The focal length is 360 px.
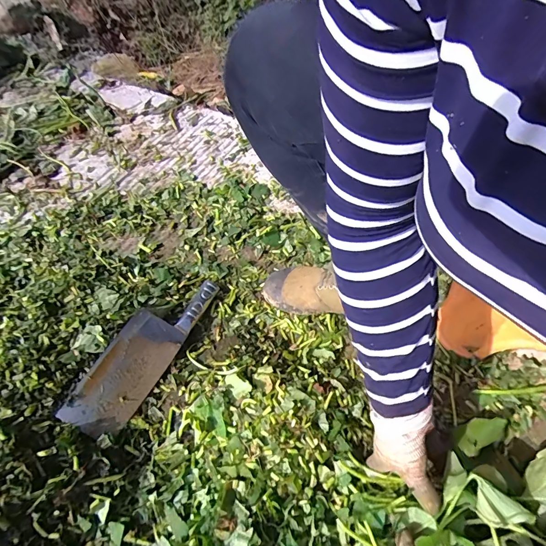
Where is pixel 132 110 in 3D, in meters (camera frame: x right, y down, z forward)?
(-0.420, -0.488, 1.071)

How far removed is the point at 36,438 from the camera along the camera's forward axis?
1.503 ft

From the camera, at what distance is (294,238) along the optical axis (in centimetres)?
73.5

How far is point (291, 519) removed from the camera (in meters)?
0.42

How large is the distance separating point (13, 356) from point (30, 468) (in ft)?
0.57

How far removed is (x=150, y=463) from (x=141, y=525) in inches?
2.75

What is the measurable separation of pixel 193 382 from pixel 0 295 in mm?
438

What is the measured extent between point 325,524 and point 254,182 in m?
0.69

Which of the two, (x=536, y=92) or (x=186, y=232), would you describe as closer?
(x=536, y=92)

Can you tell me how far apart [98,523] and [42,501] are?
0.07 m

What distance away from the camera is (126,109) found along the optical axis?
106.9cm

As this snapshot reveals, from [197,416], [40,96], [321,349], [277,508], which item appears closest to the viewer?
[277,508]

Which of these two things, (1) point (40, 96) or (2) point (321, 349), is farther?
(1) point (40, 96)

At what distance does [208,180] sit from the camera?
0.88 meters

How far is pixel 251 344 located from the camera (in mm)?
598

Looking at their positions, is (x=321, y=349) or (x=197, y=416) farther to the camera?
(x=321, y=349)

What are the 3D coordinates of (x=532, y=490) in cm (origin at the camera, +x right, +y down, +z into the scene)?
(29.6, 24.8, 40.7)

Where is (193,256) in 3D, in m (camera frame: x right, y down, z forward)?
(-0.163, -0.033, 0.736)

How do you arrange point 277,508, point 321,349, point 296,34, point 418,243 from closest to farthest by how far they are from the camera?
point 418,243 → point 296,34 → point 277,508 → point 321,349

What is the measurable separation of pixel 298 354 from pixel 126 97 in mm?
995

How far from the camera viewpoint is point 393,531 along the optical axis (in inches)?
15.45

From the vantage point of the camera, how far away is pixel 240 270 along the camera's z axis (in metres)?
0.71

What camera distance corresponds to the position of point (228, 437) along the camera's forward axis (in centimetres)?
49.2
